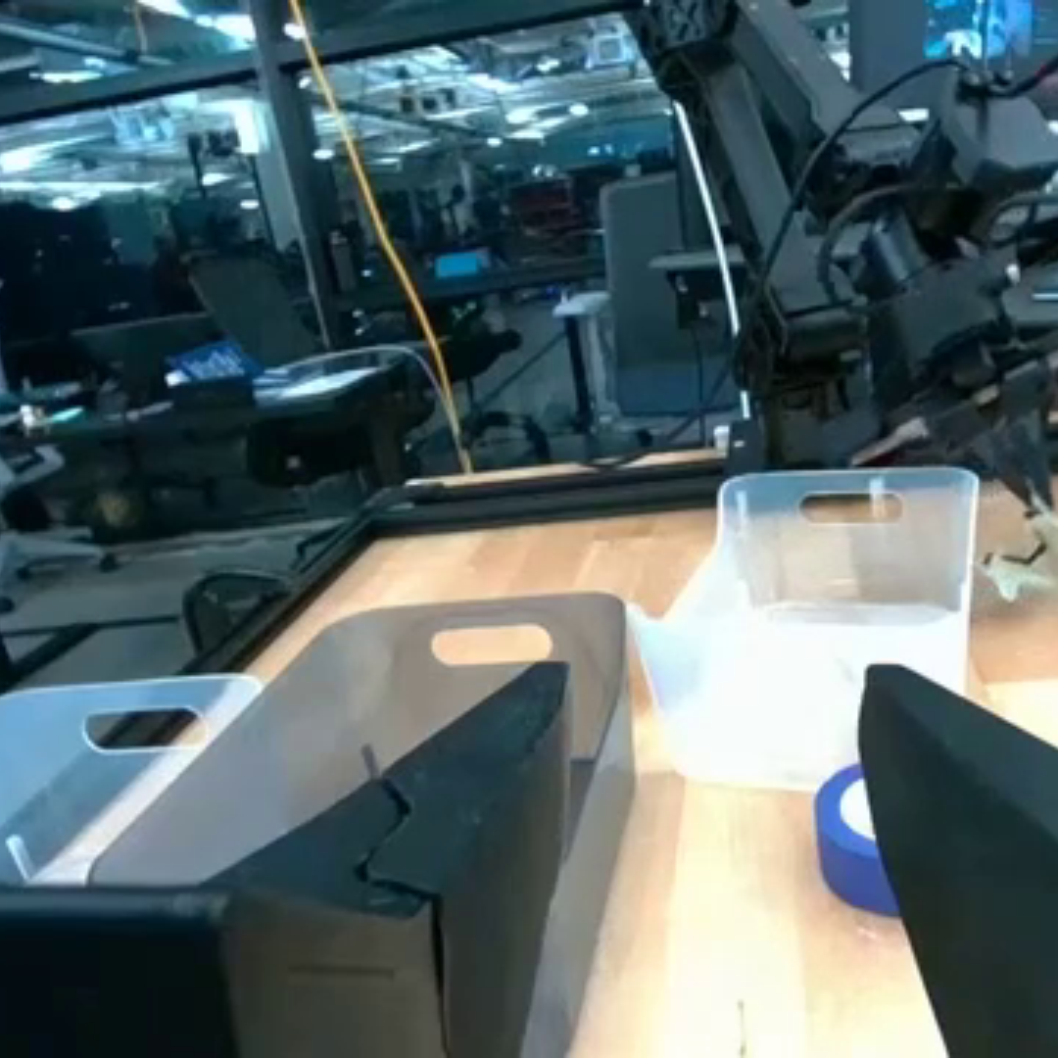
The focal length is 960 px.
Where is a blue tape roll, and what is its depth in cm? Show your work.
Pixel: (847, 850)
Edge pixels: (831, 781), (864, 909)
Size in the image = sqrt((864 - 831)**2 + (909 - 781)**2) = 132 px
Real size ~ 5.0 cm
Depth = focal length * real size / size in the image = 960 * 5.0 / 132 = 36.4 cm
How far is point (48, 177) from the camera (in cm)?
352.2
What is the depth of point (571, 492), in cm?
85.2
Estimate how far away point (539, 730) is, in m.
0.087
